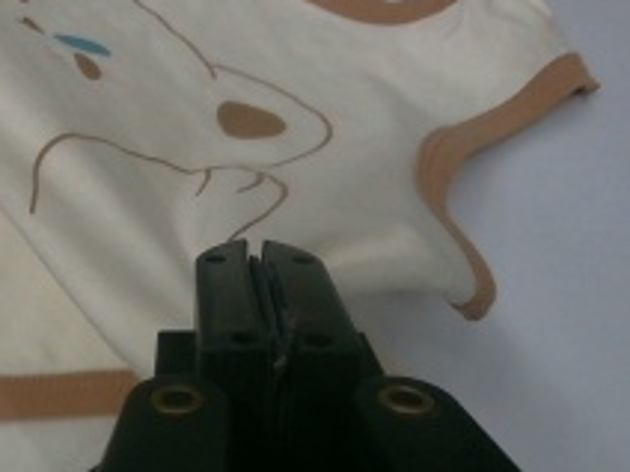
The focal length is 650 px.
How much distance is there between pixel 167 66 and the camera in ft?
0.722

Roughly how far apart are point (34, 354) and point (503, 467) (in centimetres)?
13.8

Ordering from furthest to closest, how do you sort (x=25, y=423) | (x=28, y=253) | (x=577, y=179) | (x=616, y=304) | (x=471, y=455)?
(x=577, y=179) > (x=616, y=304) > (x=28, y=253) > (x=25, y=423) > (x=471, y=455)

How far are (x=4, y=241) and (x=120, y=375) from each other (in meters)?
0.056

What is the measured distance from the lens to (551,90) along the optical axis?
241 mm

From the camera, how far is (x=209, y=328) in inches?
3.20

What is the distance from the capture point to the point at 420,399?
7.5cm

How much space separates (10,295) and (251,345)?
4.84 inches

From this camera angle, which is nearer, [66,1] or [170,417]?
[170,417]

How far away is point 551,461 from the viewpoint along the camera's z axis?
0.578 ft

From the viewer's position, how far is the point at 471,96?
236 millimetres

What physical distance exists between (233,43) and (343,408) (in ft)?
0.599

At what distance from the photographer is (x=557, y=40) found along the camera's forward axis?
0.252m

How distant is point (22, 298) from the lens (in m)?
0.173

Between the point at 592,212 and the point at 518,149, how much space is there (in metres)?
0.029

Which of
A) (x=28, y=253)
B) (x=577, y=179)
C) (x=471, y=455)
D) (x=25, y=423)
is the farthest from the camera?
(x=577, y=179)

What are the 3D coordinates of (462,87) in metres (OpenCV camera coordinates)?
(0.049, -0.051, 0.238)

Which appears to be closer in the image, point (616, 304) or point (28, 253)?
point (28, 253)

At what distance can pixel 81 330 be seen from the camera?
0.562 feet

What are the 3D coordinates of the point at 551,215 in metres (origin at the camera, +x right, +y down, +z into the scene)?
(0.070, -0.006, 0.215)

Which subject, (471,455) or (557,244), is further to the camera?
(557,244)

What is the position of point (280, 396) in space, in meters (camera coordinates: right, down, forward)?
(-0.004, 0.020, 0.080)

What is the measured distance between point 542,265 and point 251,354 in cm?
14.7
